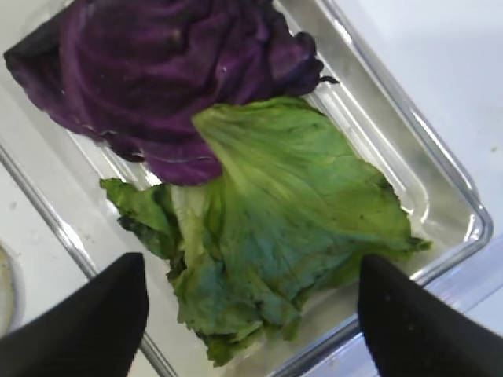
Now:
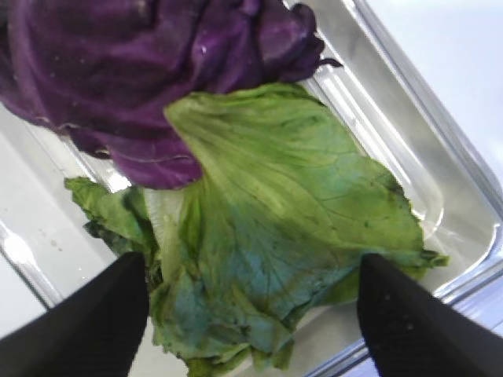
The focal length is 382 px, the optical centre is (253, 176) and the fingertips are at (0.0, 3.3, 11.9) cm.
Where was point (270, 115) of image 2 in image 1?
[279, 123]
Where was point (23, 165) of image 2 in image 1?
[64, 168]
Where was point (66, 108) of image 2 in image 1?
[107, 118]
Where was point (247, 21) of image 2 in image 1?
[259, 46]
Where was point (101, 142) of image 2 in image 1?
[137, 146]
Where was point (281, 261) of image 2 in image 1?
[288, 247]
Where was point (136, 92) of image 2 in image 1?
[168, 103]
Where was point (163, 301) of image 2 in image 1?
[187, 283]
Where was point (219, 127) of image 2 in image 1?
[237, 132]
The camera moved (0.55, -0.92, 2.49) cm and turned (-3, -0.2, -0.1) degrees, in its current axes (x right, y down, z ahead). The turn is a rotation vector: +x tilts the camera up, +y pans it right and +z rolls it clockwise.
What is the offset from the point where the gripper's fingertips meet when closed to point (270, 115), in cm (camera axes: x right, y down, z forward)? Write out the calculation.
Same point in image 1: (279, 123)
Lens distortion: small
Corrected for the turn = (279, 123) rotated by (3, 0.2, 0.1) degrees = (281, 102)
Parallax in y = 102 − 115 = -13 px
Pixels from centre = 102 − 176 = -74 px
Depth = (focal length × move down − pixels from centre × move ahead) / parallax = (382 × (-0.92) − (-74) × 2.49) / (-13) = (-351.44 − (-184.26)) / (-13) = -167.18 / (-13) = 12.9 cm
Right of the camera = (x − centre x) × depth / focal length = (270 − 253) × 12.9 / 382 = 0.6 cm
Down from the camera = (y − centre y) × depth / focal length = (115 − 176) × 12.9 / 382 = -2.1 cm
Offset = (right, down, depth) − fingertips = (0.6, -2.1, 12.9) − (0.0, 3.3, 11.9) = (0.6, -5.4, 1.0) cm
If I closed now, would that point be between the fingertips? no
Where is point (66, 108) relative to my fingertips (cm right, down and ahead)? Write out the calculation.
Same point in image 1: (107, 118)
Lens distortion: small
Corrected for the turn = (107, 118) rotated by (3, 0.2, 0.1) degrees = (107, 97)
Parallax in x = 107 − 66 = 41 px
Pixels from centre = 107 − 253 = -146 px
Depth = (focal length × move right − pixels from centre × move ahead) / parallax = (382 × 0.55 − (-146) × 2.49) / 41 = (210.1 − (-363.54)) / 41 = 573.64 / 41 = 14.0 cm
Right of the camera = (x − centre x) × depth / focal length = (66 − 253) × 14.0 / 382 = -6.9 cm
Down from the camera = (y − centre y) × depth / focal length = (108 − 176) × 14.0 / 382 = -2.5 cm
Offset = (right, down, depth) − fingertips = (-6.9, -2.5, 14.0) − (0.0, 3.3, 11.9) = (-6.9, -5.8, 2.1) cm
If I closed now, would that point be between the fingertips? no
